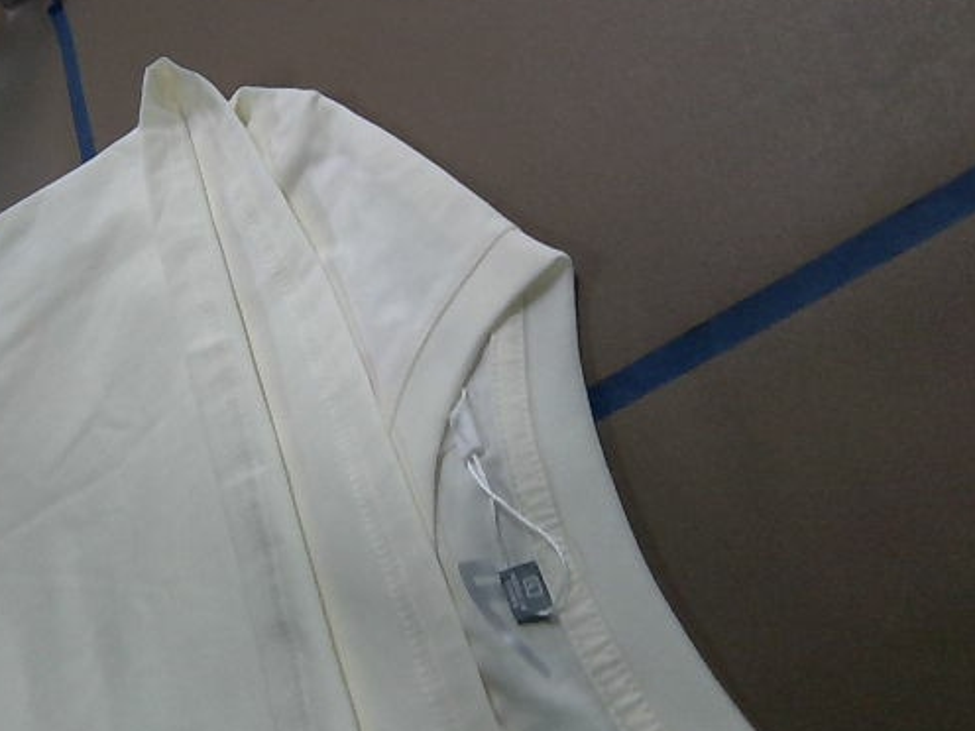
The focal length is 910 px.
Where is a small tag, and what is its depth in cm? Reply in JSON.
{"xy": [523, 582], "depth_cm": 25.6}
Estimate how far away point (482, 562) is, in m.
0.27
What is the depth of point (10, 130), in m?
0.49
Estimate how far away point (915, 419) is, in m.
0.21
